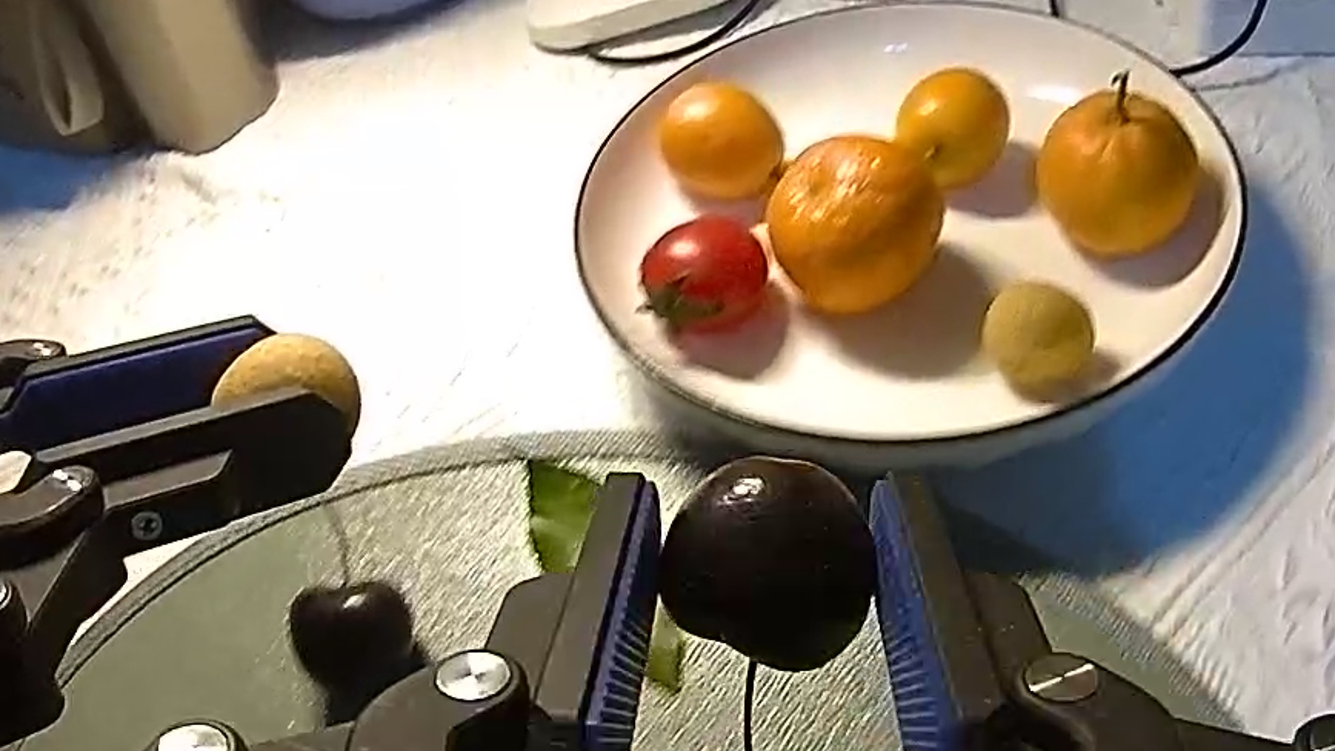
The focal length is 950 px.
(1) How broad is the red cherry tomato? (in m) Answer in JSON.
Solution: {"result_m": 0.031}
(2) How far is the green leaf at (557, 496) from me, looking through this camera? (in m) Answer in JSON.
Solution: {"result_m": 0.207}
(3) Please tell me the depth of the red cherry tomato as seen from the camera. (in m) Answer in JSON.
Solution: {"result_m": 0.229}
